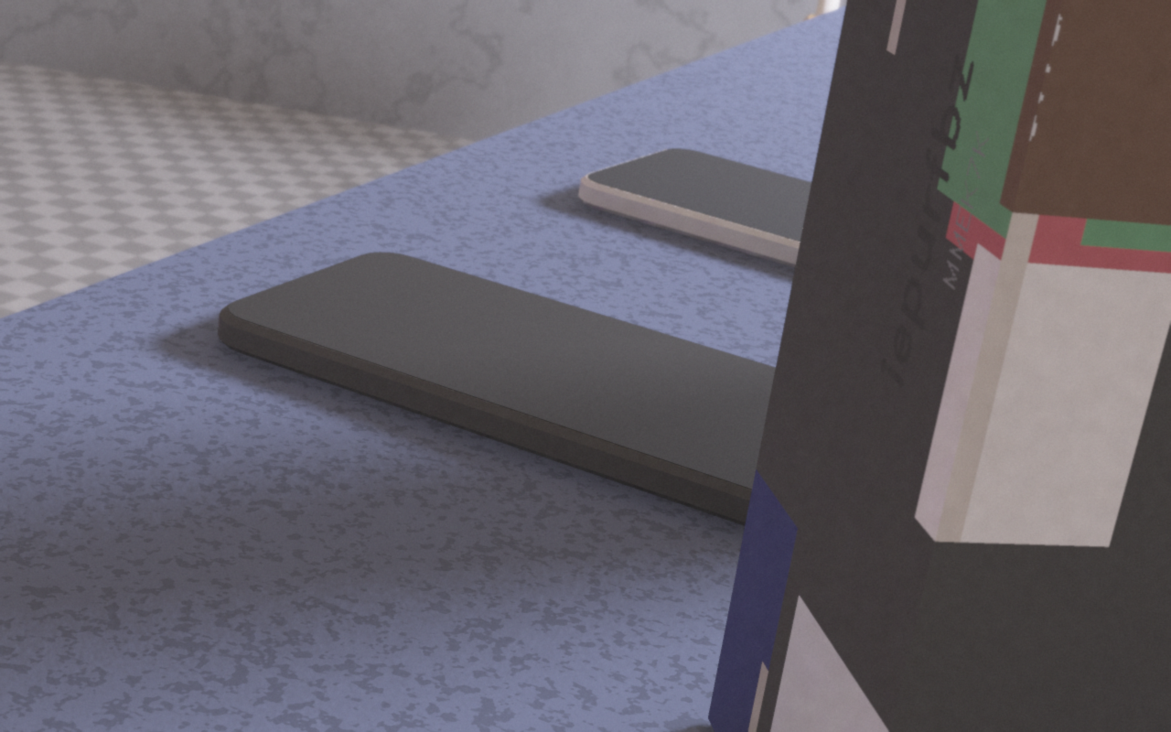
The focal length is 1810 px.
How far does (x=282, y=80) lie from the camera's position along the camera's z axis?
11.229 ft

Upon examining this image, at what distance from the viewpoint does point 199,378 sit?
0.402 meters

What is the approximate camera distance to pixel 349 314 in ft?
1.409

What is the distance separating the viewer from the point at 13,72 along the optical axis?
11.143 feet

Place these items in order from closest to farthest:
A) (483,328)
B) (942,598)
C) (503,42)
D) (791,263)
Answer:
(942,598) → (483,328) → (791,263) → (503,42)

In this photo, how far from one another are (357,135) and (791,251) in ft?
9.348

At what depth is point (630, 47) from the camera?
10.929ft

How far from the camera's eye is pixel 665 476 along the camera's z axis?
1.227 feet

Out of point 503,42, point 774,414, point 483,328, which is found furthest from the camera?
point 503,42

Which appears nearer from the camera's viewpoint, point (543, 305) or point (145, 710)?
point (145, 710)

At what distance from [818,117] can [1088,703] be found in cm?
54.5

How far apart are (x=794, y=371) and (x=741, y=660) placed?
0.048 m

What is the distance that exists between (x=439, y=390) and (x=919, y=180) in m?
0.185

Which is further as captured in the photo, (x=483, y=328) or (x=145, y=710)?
(x=483, y=328)

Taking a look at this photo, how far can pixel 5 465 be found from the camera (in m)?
0.348

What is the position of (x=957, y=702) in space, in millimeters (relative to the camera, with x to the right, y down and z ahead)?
(47, 43, 229)

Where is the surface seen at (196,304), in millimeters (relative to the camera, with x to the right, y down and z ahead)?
(-96, -15, 445)

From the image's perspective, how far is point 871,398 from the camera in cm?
24.0

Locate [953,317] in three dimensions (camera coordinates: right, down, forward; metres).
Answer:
(0.044, -0.006, 0.217)

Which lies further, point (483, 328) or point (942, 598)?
point (483, 328)

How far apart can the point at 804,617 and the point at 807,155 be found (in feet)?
1.477

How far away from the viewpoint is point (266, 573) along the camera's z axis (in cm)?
32.3

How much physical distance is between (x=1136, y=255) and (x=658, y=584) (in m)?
0.150
